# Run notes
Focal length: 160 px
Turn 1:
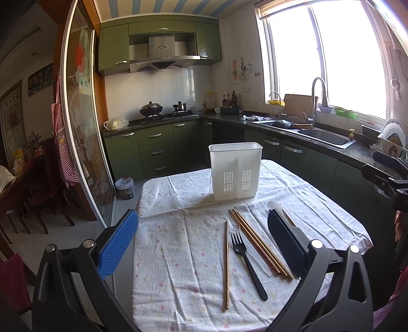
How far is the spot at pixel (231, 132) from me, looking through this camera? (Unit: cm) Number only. 142
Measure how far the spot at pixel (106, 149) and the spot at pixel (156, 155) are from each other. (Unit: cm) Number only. 65
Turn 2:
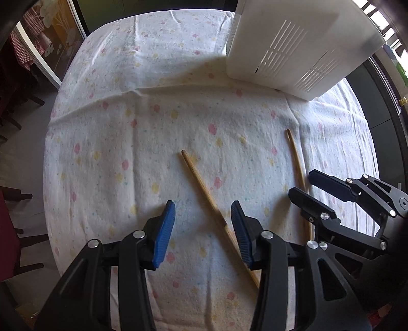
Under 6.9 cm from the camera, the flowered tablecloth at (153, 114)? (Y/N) N
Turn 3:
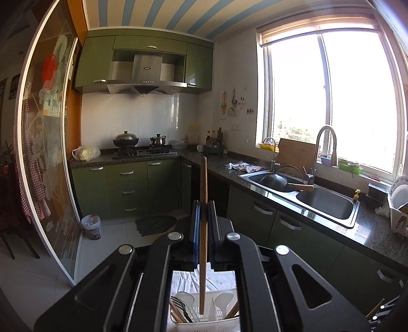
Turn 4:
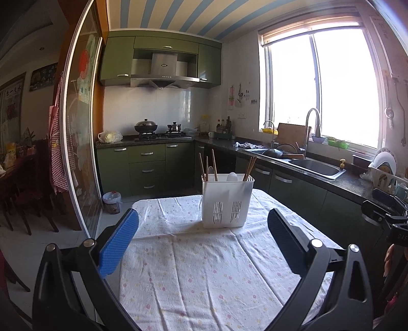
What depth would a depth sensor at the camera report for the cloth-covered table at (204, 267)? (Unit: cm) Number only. 30
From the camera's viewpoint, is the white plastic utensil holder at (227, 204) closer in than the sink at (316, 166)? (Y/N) Y
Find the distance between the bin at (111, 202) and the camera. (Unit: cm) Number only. 155
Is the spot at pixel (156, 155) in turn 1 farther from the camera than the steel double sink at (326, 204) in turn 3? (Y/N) Y
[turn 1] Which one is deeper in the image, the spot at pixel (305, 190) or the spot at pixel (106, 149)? spot at pixel (106, 149)
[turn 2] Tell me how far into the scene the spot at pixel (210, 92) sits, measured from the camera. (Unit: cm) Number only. 15
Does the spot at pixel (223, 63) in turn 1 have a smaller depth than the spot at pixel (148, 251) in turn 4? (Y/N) N
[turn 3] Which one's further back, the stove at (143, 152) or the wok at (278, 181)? stove
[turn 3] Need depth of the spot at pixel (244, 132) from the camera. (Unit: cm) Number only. 163
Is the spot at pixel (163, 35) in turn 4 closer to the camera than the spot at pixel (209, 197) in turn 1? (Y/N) N
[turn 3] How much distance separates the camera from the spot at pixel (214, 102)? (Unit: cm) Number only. 198
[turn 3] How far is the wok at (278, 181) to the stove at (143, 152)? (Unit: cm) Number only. 150
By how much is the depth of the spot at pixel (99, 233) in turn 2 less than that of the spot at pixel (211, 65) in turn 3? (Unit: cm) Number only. 171
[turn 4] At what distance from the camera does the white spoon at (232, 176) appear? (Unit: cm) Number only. 46
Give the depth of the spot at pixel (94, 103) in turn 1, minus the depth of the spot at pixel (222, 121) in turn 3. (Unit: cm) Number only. -60
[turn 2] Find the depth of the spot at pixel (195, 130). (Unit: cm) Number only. 14
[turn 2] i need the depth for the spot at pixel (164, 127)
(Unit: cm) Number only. 14
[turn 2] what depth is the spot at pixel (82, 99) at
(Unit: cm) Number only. 13
